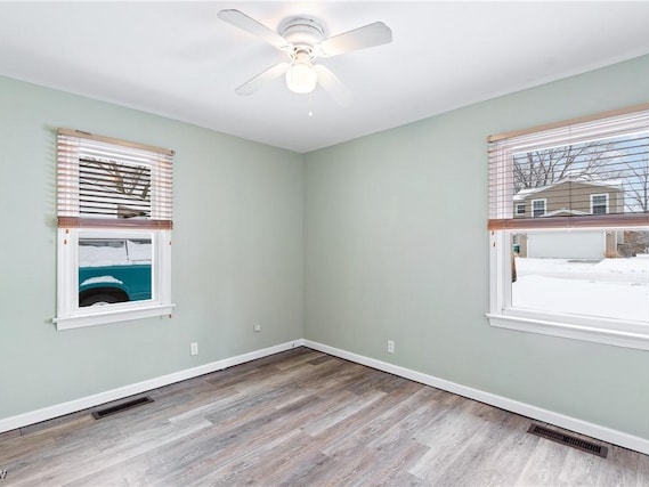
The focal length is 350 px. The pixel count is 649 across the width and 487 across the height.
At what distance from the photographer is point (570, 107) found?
8.80 feet

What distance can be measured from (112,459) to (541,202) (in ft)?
11.8

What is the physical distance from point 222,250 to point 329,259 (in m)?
1.31

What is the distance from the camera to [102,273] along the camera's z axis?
9.84 feet

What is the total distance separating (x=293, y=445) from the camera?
7.93ft

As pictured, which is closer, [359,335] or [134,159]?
[134,159]

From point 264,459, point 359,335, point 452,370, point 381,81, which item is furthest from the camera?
point 359,335

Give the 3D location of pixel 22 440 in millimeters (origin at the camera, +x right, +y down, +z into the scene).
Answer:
(-2115, 1380, 2336)

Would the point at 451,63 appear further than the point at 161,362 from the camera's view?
No

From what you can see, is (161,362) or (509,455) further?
(161,362)

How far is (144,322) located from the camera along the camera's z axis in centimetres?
319

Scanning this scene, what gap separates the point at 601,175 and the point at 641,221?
41 centimetres

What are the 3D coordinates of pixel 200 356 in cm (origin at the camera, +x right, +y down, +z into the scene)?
(-131, 118, 359)

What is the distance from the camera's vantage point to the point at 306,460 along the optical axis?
7.41 feet

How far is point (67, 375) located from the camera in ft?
8.95

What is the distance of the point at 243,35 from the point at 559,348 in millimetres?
3120

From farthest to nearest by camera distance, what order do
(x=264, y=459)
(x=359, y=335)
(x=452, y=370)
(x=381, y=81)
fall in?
(x=359, y=335), (x=452, y=370), (x=381, y=81), (x=264, y=459)

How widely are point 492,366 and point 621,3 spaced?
2.59 meters

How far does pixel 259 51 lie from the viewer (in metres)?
2.28

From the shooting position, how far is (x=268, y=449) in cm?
235

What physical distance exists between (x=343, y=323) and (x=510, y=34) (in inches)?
124

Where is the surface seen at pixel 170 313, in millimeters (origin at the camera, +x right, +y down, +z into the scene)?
(-1509, 680, 3336)

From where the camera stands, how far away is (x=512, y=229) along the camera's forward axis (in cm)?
297
